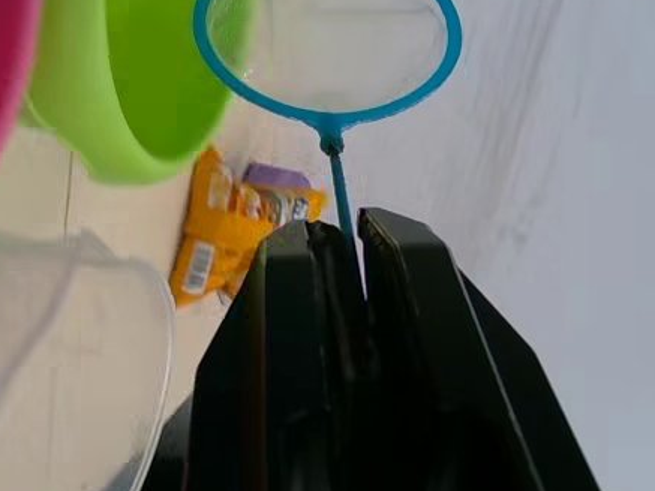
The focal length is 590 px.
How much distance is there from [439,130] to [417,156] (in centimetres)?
3.8

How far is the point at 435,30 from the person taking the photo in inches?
7.00

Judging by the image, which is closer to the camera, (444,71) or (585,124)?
(444,71)

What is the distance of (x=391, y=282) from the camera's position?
7.0 cm

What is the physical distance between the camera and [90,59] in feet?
0.499

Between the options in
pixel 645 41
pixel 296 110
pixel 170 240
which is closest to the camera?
pixel 296 110

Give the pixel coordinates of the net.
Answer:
[328,27]

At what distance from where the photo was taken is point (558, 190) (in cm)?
68.0

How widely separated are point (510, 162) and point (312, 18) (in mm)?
552

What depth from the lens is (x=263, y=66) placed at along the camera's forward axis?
0.166 meters

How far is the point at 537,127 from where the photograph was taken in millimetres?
671

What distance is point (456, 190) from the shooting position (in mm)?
707

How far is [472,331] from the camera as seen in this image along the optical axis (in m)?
0.065

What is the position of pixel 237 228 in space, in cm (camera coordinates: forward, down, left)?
(44.3, -1.3, 6.9)

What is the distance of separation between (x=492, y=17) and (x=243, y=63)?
58.1 centimetres

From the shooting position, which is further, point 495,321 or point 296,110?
point 296,110

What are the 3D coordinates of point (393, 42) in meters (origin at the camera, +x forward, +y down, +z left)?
(0.175, -0.060, -0.019)

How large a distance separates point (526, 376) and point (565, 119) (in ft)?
2.174
